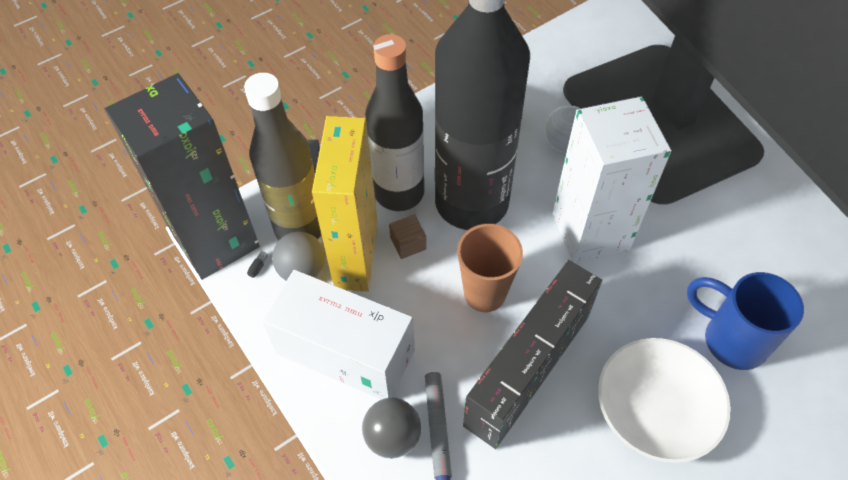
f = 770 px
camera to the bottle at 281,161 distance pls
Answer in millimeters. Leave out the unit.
750
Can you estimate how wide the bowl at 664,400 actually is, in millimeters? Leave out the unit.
125
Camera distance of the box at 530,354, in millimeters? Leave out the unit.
711
